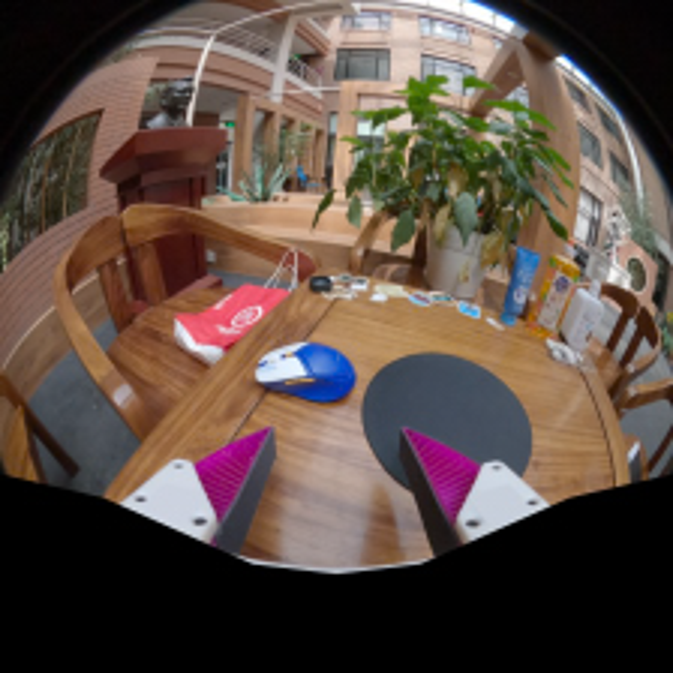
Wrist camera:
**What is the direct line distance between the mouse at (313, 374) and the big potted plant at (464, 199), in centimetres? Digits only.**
66.1

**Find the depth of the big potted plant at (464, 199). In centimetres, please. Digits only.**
60.2

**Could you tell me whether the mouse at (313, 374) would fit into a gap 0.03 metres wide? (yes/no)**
No.

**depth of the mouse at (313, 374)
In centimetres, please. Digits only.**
26.0

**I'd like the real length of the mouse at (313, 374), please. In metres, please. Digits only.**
0.102

